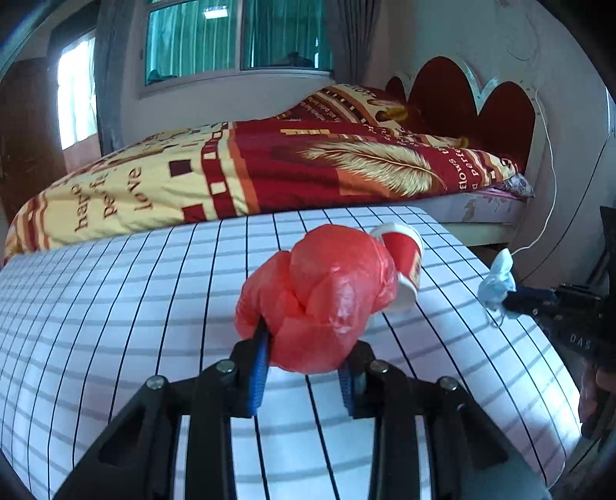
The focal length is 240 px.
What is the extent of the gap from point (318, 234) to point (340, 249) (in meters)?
0.016

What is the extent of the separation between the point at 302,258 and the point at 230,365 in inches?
2.08

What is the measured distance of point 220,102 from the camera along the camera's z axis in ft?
4.599

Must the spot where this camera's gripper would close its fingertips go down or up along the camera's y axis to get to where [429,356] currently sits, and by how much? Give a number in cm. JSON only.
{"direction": "down", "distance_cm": 5.4}

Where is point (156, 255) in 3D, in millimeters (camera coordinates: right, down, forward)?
(-219, -10, 309)

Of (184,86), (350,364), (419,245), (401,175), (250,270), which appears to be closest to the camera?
(350,364)

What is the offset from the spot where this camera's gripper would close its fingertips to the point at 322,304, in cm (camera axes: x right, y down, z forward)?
(0.8, -1.9, -4.5)

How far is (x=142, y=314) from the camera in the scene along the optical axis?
22.1 centimetres

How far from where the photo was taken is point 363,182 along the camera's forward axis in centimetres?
42.6

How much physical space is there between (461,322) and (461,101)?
4.126ft

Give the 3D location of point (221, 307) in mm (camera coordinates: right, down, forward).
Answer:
(-85, 48, 238)

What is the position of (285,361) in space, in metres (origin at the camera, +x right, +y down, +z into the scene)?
(-0.006, 0.043, 0.094)

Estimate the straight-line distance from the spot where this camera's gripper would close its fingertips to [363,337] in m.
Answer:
0.103

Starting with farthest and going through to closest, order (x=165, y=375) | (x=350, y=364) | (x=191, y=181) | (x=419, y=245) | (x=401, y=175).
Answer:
(x=401, y=175)
(x=191, y=181)
(x=419, y=245)
(x=165, y=375)
(x=350, y=364)

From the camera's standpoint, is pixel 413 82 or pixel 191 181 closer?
pixel 191 181

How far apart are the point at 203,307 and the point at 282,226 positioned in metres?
0.190

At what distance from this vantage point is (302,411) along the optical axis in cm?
15.3

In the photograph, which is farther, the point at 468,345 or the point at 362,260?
the point at 468,345

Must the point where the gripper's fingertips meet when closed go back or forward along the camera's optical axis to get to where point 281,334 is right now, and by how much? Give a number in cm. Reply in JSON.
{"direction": "back", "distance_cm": 3.8}

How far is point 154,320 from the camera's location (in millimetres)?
216

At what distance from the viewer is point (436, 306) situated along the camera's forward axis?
0.762 feet

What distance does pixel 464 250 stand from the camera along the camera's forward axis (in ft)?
1.054

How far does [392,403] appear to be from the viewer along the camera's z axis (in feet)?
0.188

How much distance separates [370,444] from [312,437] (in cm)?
4.3

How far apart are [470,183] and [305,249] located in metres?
0.634

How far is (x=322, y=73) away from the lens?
1.427m

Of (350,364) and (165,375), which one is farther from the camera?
(165,375)
